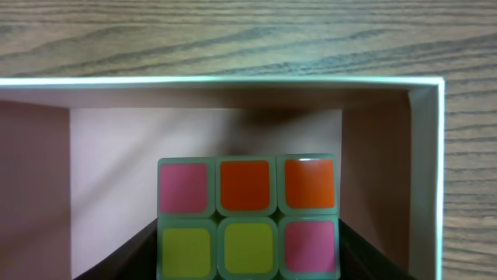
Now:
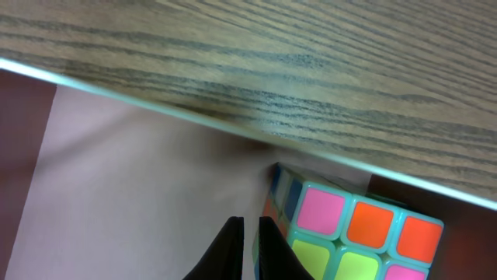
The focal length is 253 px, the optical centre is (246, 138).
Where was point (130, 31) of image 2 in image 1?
[111, 55]
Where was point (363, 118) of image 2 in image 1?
[319, 66]
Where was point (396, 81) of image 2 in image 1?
[340, 25]
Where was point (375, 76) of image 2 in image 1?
[320, 27]
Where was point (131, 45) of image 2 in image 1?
[114, 66]
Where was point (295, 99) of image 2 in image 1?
[255, 67]
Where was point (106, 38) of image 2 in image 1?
[94, 66]
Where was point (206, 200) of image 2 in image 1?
hidden
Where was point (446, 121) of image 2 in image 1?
[399, 46]
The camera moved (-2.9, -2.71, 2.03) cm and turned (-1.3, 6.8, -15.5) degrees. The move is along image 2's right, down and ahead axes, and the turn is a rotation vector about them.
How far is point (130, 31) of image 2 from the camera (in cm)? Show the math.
Match in image 1: (111, 55)
Lens distortion: small
Corrected for the turn = (111, 55) rotated by (1.3, -6.8, 15.5) degrees = (100, 3)
Shift in x = 100 - 130 = -30 px
Pixels from centre = 100 - 246 = -146 px
Depth = (focal length * move right - pixels from centre * move ahead) / shift = (253 * (-2.9) - (-146) * 2.03) / (-30) = (-733.7 - (-296.38)) / (-30) = -437.32 / (-30) = 14.6 cm
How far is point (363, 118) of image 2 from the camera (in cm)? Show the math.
Match in image 1: (319, 66)
Lens distortion: small
Corrected for the turn = (319, 66) rotated by (1.3, -6.8, 15.5) degrees = (305, 80)
Shift in x = 305 - 363 = -58 px
Pixels from centre = 305 - 246 = 59 px
Depth = (focal length * move right - pixels from centre * move ahead) / shift = (253 * (-2.9) - 59 * 2.03) / (-58) = (-733.7 - 119.77) / (-58) = -853.47 / (-58) = 14.7 cm
